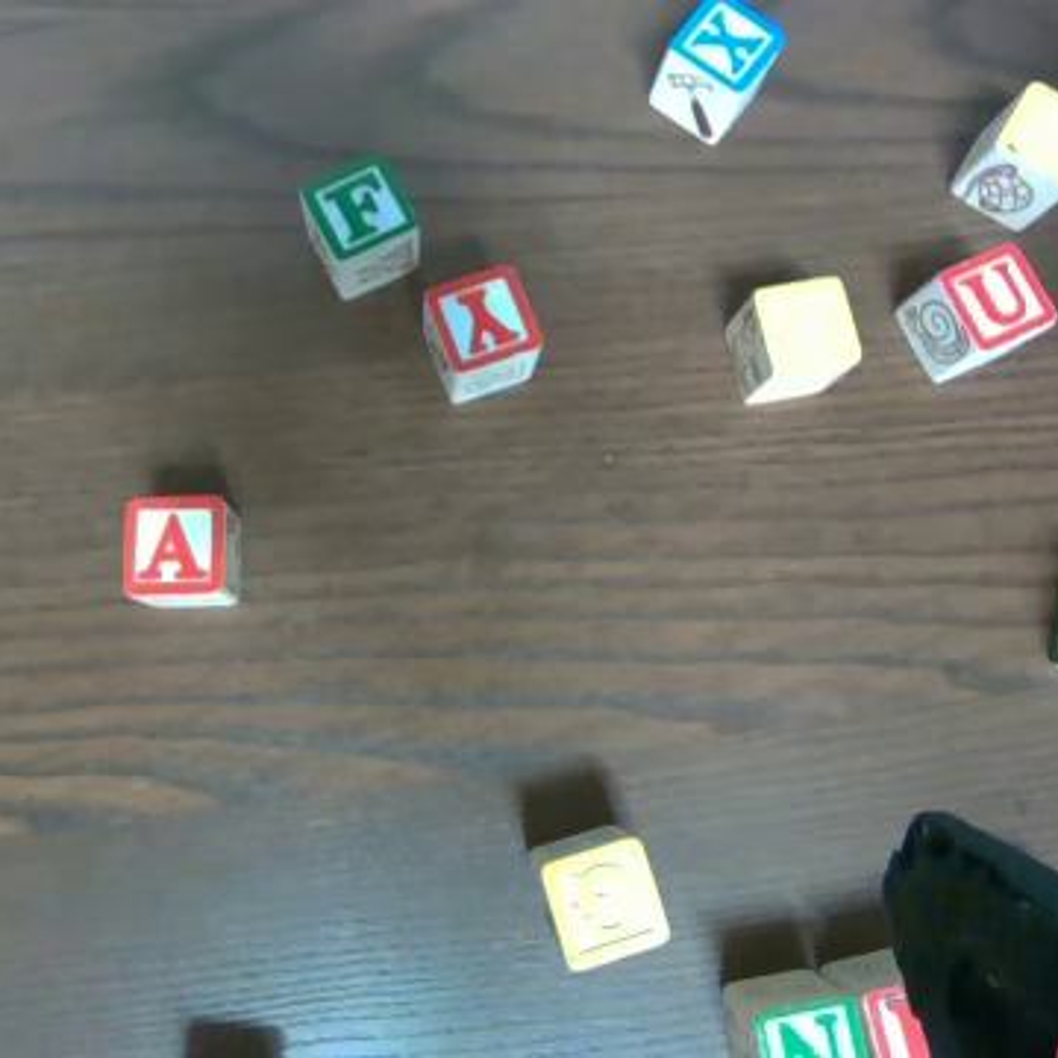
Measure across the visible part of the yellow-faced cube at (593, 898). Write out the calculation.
True size ≈ 3.2 cm
Endpoints: (548, 913), (654, 879)
Size in the image = sqrt((654 - 548)^2 + (913 - 879)^2) = 111 px
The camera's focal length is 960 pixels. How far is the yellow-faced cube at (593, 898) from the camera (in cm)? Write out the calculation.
Depth = focal length * true size / size in the image = 960 * 3.2 / 111 = 27.7 cm
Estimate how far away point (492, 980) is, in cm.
29.3
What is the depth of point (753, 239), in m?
0.34
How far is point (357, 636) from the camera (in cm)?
31.2
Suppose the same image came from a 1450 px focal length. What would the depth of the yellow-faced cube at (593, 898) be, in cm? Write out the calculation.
Depth = focal length * true size / size in the image = 1450 * 3.2 / 111 = 41.8 cm
